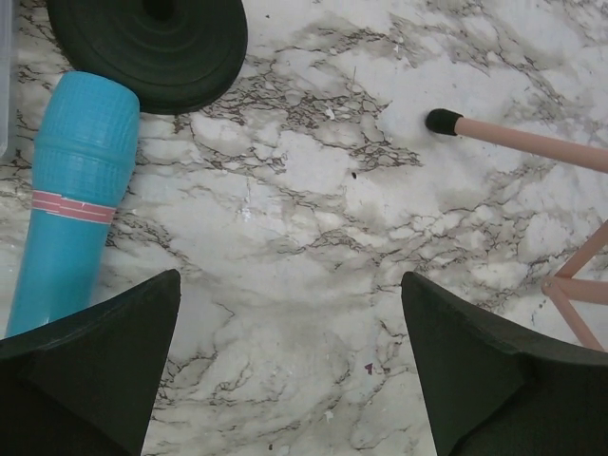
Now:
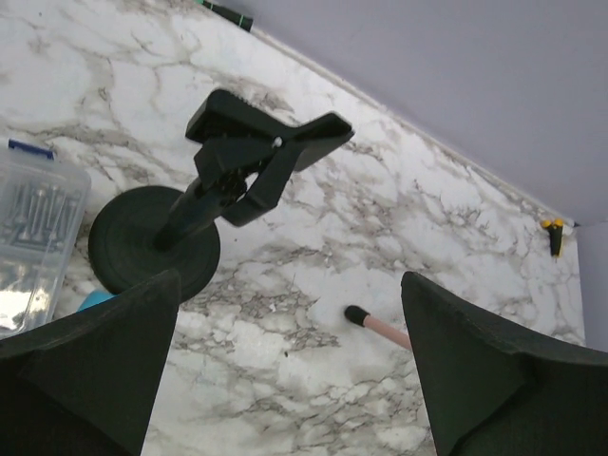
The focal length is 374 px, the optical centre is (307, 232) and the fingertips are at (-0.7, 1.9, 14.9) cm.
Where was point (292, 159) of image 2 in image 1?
out of view
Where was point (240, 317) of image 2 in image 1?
[288, 127]
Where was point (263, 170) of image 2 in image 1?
out of view
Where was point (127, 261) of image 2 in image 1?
[110, 35]
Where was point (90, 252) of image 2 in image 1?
[55, 30]
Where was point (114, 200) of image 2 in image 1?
out of view
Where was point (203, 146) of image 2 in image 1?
out of view
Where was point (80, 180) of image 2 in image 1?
out of view
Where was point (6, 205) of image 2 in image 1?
out of view
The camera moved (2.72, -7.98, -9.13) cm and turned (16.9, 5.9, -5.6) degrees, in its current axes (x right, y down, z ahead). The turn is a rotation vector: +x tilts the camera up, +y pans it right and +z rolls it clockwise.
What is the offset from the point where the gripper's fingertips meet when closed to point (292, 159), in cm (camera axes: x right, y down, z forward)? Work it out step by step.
Same point in image 1: out of view, so can't triangulate
Estimated depth ≈ 15.5 cm
Right of the camera = (x − centre x) × depth / focal length = (292 − 307) × 15.5 / 374 = -0.6 cm
Down from the camera = (y − centre y) × depth / focal length = (159 − 232) × 15.5 / 374 = -3.0 cm
Offset = (right, down, depth) − fingertips = (-0.6, -3.0, 15.5) − (-0.7, 1.9, 14.9) = (0.1, -4.9, 0.6) cm
Between the fingers? no
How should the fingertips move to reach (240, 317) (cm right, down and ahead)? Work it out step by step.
Same point in image 1: (288, 127)
Lens distortion: small
Without the rotation = (288, 127) rotated by (-16.9, -5.9, 5.6) degrees = (255, 236)
Disparity in y = 236 − 317 = -81 px
Pixels from centre = 236 − 232 = 4 px
Depth = (focal length × move down − pixels from centre × move ahead) / disparity = (374 × (-7.98) − 4 × (-9.13)) / (-81) = (-2984.52 − (-36.52)) / (-81) = -2948 / (-81) = 36.4 cm
Right of the camera = (x − centre x) × depth / focal length = (240 − 307) × 36.4 / 374 = -6.5 cm
Down from the camera = (y − centre y) × depth / focal length = (317 − 232) × 36.4 / 374 = 8.3 cm
Offset = (right, down, depth) − fingertips = (-6.5, 8.3, 36.4) − (-0.7, 1.9, 14.9) = (-5.8, 6.4, 21.5) cm
Between the fingers? no
